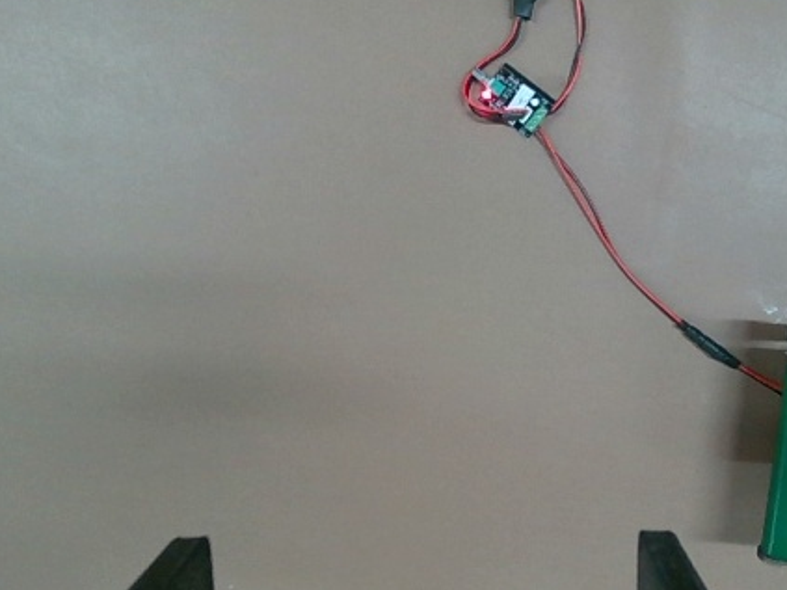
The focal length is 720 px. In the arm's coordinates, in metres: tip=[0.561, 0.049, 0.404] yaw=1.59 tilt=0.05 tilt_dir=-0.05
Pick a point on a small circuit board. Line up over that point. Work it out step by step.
Small circuit board: at (512, 93)
Going straight down, the gripper lands at: (464, 285)
Offset right in the image ≈ 0.040 m
Offset up in the image ≈ 0.147 m
Image right, in the arm's axes = (cos(yaw), sin(yaw)) = (cos(1.59), sin(1.59)) = (-0.019, 1.000)
Image up, in the arm's axes = (-sin(yaw), cos(yaw)) = (-1.000, -0.019)
Move = offset right × image right + offset up × image up = 0.040 × (-0.019, 1.000) + 0.147 × (-1.000, -0.019) = (-0.148, 0.037) m
Target = tip + move = (0.561, 0.049) + (-0.148, 0.037) = (0.413, 0.086) m
Length of the move = √((-0.148)² + 0.037²) = 0.153 m
Lined up before the move (within 0.02 m)? 0.153 ≥ 0.02, so no
